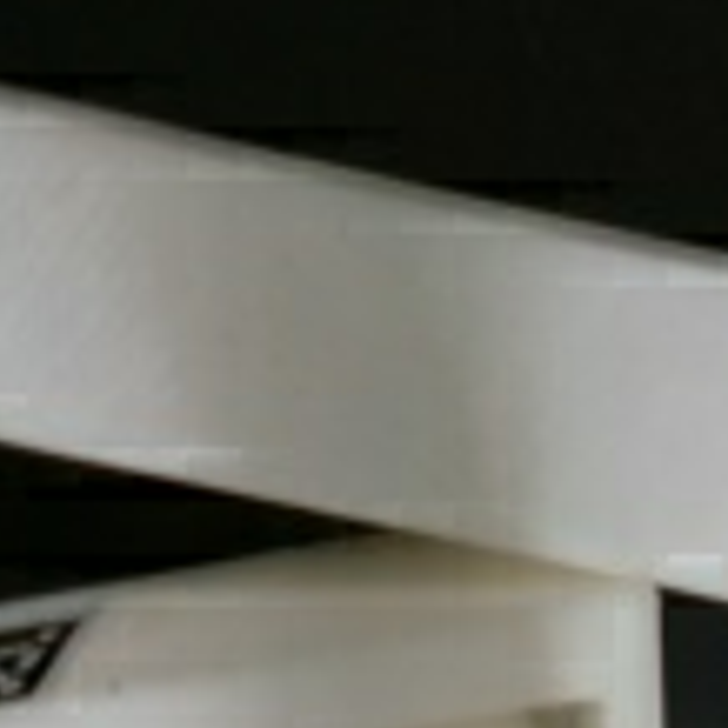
How far are the spot at (691, 156) and the spot at (136, 591) from each other? [metres] Answer in JSON.
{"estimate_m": 0.078}
Judge whether the spot at (136, 591) lies more than 0.093 m away from the camera. Answer in JSON.
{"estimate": true}
Camera distance of the spot at (724, 103)? [metres] Answer in JSON.
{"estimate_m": 0.134}
What's the distance to the spot at (217, 270) from the camera position? [metres] Answer in JSON.
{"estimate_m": 0.113}
Tell me the distance between the camera and the spot at (691, 450). [metres] Answer in JSON.
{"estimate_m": 0.111}
Estimate the real-world distance between the spot at (217, 270) and the spot at (691, 450). [metres] Answer in JSON.
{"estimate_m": 0.051}
